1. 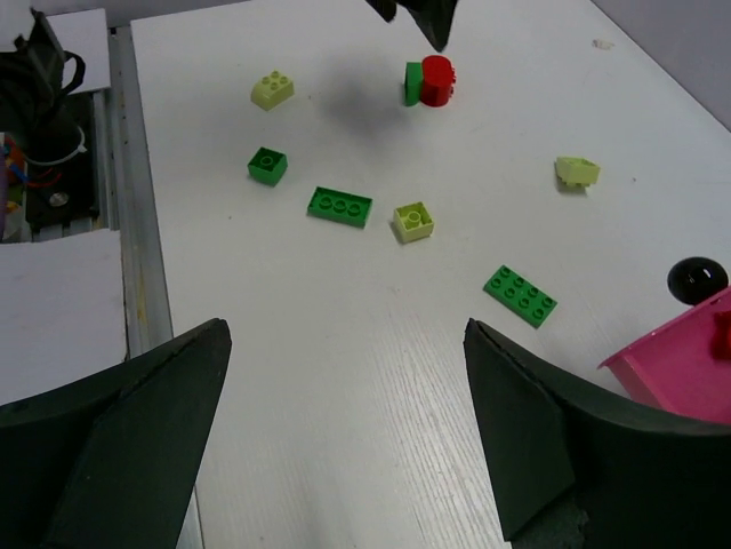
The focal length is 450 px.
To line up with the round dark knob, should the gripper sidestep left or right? right
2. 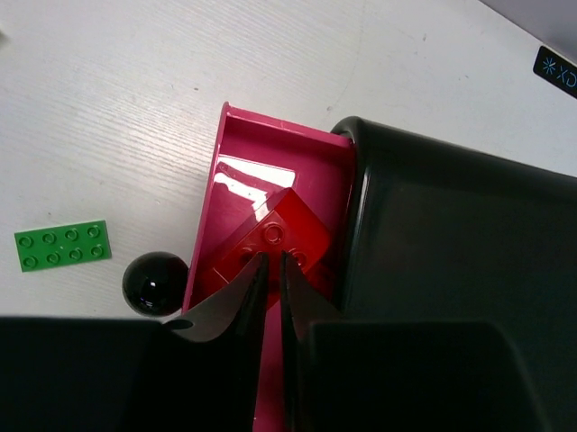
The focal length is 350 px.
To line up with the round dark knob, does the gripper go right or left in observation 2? left
